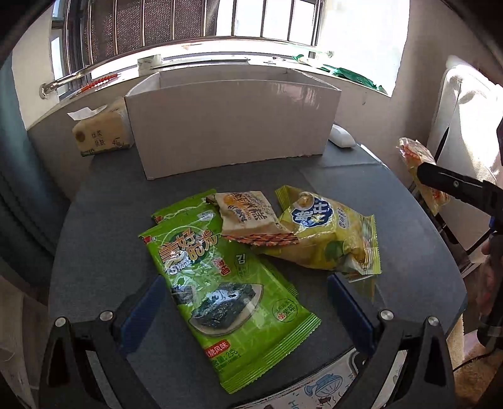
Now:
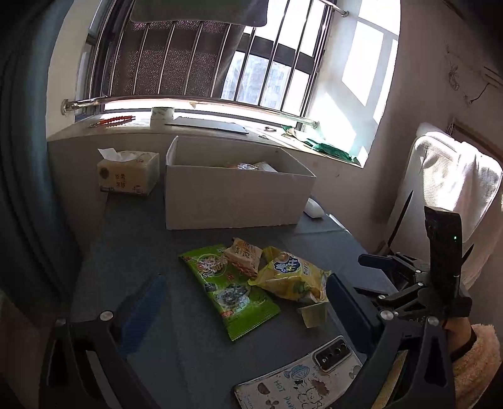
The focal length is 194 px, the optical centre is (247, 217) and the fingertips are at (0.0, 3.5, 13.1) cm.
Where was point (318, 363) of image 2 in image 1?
[357, 369]
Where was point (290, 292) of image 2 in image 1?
[320, 258]
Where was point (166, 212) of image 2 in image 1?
[141, 158]
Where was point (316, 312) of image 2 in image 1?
[360, 289]
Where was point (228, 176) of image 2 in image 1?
[215, 95]
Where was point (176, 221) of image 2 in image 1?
[158, 167]
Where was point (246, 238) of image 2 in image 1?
[250, 182]
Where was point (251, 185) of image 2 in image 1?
[252, 106]
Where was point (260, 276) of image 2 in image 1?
[270, 237]
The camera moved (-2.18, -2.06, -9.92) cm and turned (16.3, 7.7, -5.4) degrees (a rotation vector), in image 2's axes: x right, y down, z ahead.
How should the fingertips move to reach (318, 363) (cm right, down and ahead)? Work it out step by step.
Same point in image 1: (357, 369)
Lens distortion: too large to triangulate
Depth ≈ 17.0 cm
Right of the camera ≈ 8.5 cm
Down from the camera ≈ 17.4 cm
From the fingertips = (right, down, depth) - fingertips = (8.5, 17.4, 17.0) - (0.0, 3.5, 13.1) = (8.5, 13.9, 3.9) cm
Between the fingers? no
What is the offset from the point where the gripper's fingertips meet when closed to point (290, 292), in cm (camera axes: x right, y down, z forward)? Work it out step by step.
Same point in image 1: (320, 258)
Lens distortion: too large to triangulate
Depth ≈ 23.8 cm
Right of the camera ≈ 5.6 cm
Down from the camera ≈ 9.8 cm
From the fingertips = (right, down, depth) - fingertips = (5.6, 9.8, 23.8) - (0.0, 3.5, 13.1) = (5.6, 6.3, 10.7) cm
Between the fingers? no
